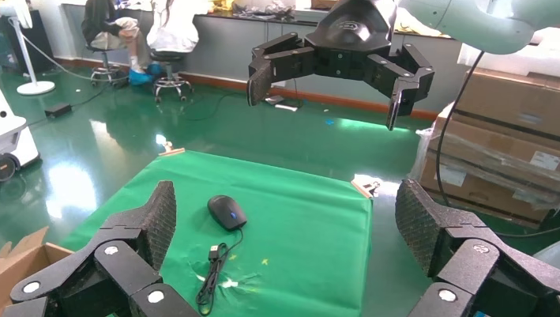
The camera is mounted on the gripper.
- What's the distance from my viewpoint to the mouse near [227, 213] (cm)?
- about 72.3 centimetres
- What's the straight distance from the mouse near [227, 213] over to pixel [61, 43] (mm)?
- about 4416 millimetres
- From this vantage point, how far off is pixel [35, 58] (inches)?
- about 147.9 inches
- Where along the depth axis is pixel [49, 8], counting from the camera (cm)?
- about 384.1 centimetres
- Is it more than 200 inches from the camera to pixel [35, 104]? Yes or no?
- no
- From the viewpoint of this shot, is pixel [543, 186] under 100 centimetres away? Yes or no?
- no
